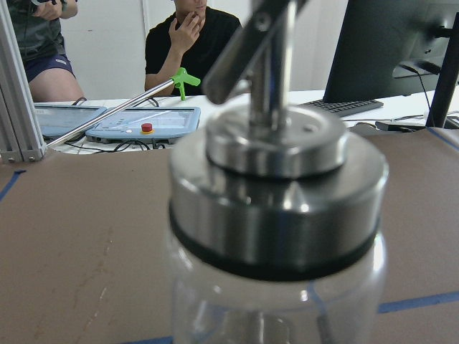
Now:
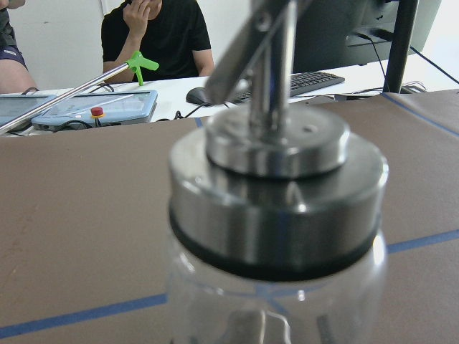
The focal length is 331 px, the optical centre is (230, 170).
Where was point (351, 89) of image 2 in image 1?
[390, 116]
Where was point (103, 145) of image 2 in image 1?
[163, 168]
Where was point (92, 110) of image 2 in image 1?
[142, 125]
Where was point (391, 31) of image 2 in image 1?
[439, 65]
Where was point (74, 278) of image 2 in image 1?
[155, 303]
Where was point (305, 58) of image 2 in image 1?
[351, 86]
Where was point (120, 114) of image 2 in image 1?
[168, 131]
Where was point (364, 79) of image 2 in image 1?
[403, 104]
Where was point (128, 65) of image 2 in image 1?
[173, 81]
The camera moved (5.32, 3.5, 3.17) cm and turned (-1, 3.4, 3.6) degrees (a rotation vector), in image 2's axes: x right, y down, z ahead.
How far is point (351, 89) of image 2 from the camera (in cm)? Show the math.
Same point in image 1: (390, 116)
Lens distortion: small
Corrected for the turn = (390, 116) rotated by (1, -3.4, -3.6) degrees = (363, 102)
Disparity in y = 102 − 89 = 13 px
Pixels from centre = 102 − 170 = -68 px
Depth = (focal length × move down − pixels from centre × move ahead) ÷ disparity = (331 × 3.5 − (-68) × 3.17) ÷ 13 = (1158.5 − (-215.56)) ÷ 13 = 1374.06 ÷ 13 = 105.7 cm
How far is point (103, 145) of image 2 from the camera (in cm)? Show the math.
Same point in image 1: (163, 168)
Lens distortion: small
Corrected for the turn = (163, 168) rotated by (1, -3.4, -3.6) degrees = (142, 167)
Disparity in x = 142 − 103 = 39 px
Pixels from centre = 142 − 230 = -88 px
Depth = (focal length × move right − pixels from centre × move ahead) ÷ disparity = (331 × 5.32 − (-88) × 3.17) ÷ 39 = (1760.92 − (-278.96)) ÷ 39 = 2039.88 ÷ 39 = 52.3 cm
